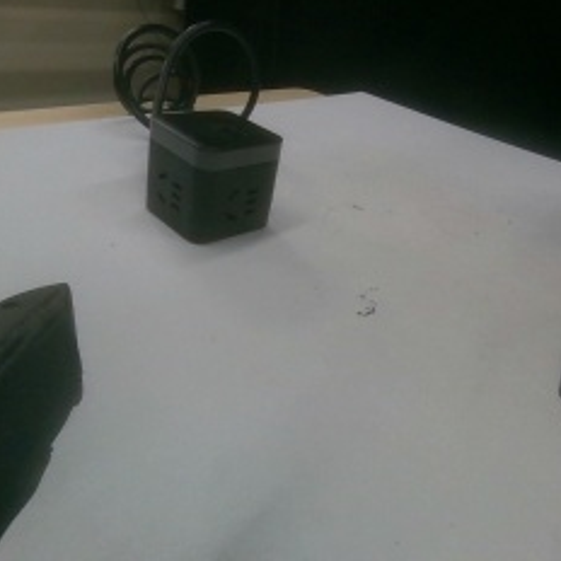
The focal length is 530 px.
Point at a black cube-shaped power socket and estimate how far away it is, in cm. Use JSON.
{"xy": [214, 153], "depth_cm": 27.1}
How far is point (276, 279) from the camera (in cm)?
28.2
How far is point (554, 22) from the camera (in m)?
0.672
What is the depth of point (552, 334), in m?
0.282
